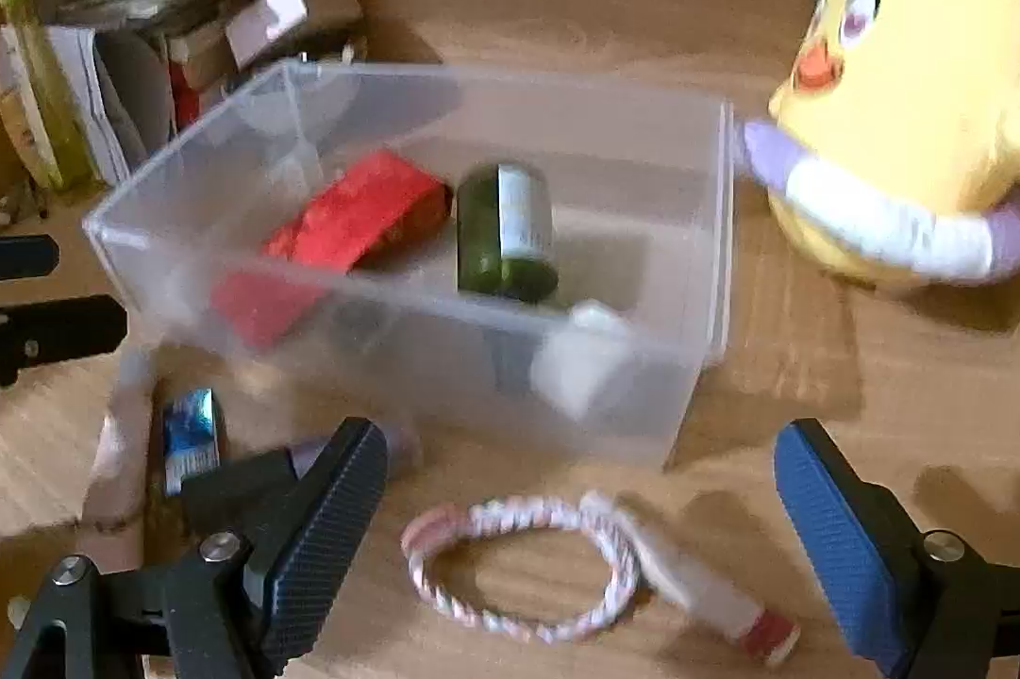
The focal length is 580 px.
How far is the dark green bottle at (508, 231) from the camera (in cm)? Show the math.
True size ≈ 3.9 cm
Edges: (456, 233), (551, 231)
Apparent size = √((551 − 456)² + (233 − 231)²) = 95 px
Distance = focal length × true size ÷ apparent size = 580 × 3.9 ÷ 95 = 23.8 cm
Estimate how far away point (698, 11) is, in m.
0.334
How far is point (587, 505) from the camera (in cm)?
18.1
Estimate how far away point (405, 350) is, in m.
0.182
